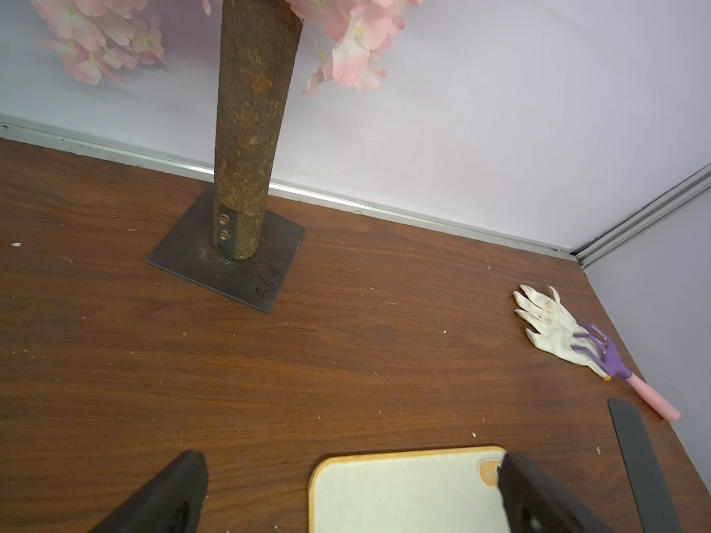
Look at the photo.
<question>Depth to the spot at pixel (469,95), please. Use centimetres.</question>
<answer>40.4 centimetres</answer>
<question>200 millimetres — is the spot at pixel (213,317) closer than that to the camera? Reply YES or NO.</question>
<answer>NO</answer>
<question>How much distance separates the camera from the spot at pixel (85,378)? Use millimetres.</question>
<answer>249 millimetres</answer>
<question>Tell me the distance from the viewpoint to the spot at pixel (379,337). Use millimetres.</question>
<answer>378 millimetres</answer>
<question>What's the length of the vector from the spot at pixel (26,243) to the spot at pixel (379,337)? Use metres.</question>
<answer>0.380 metres</answer>
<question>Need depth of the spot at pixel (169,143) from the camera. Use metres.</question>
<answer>0.398 metres</answer>
